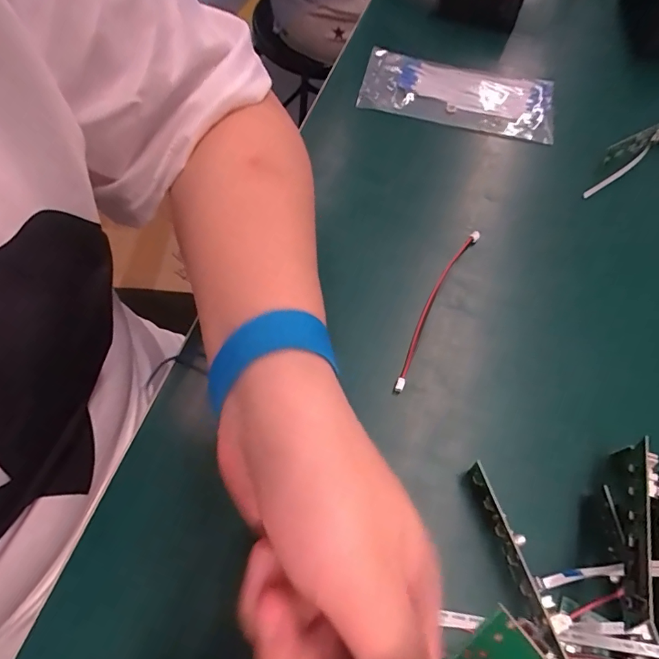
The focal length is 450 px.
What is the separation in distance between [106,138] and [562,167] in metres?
0.317

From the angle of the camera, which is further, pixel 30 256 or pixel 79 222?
pixel 79 222

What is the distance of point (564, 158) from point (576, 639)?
32.1cm

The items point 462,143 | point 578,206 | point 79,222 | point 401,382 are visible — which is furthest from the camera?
point 462,143

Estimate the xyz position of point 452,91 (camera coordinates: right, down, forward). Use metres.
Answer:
(0.106, -0.205, 0.384)

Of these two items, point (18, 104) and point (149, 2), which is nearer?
point (18, 104)

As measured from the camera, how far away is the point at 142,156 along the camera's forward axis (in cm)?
23.0

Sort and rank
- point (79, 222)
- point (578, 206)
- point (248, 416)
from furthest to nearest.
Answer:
point (578, 206) → point (79, 222) → point (248, 416)

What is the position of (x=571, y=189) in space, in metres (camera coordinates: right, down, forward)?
(0.179, -0.103, 0.330)

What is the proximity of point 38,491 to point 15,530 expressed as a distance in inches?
0.84

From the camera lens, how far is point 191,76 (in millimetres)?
214

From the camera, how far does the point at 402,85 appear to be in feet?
1.277

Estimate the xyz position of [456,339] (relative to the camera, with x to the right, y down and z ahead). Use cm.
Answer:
(7.8, 0.6, 27.6)

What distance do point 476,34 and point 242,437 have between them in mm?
472

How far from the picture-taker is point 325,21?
81.3 centimetres

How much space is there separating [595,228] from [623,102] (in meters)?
0.170

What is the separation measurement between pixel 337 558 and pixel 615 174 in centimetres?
33.3

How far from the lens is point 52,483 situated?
0.240 m

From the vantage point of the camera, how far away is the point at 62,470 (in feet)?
0.805

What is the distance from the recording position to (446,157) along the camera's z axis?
0.355m

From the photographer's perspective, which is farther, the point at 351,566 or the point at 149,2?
the point at 149,2

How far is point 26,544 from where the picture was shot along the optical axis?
0.236 metres

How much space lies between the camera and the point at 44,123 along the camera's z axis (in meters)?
0.174
